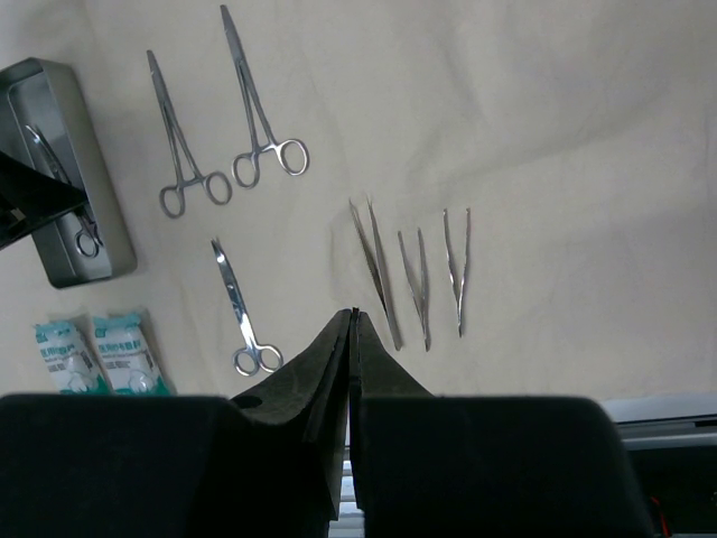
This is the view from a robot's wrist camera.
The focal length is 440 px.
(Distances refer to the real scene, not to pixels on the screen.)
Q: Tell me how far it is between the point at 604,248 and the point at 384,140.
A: 17.7 cm.
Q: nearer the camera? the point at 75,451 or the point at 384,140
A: The point at 75,451.
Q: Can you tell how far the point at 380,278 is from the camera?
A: 36.0 cm.
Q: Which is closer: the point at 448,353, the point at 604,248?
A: The point at 604,248.
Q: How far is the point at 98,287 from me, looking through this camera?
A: 45.0 cm.
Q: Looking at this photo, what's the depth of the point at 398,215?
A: 34.5 cm.
